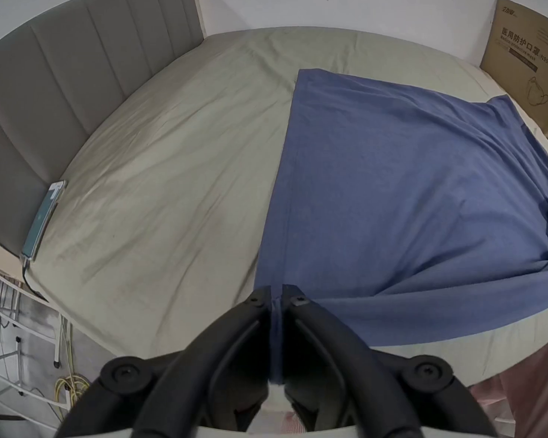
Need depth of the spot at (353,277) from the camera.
Maybe 165 millimeters.
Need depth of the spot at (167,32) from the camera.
Maybe 487 millimeters.
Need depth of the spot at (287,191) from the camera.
Maybe 219 millimeters.
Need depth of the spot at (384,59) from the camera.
Maybe 429 millimeters.
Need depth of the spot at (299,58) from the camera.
Maybe 427 millimeters.
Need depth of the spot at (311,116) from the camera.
Maybe 281 millimeters.
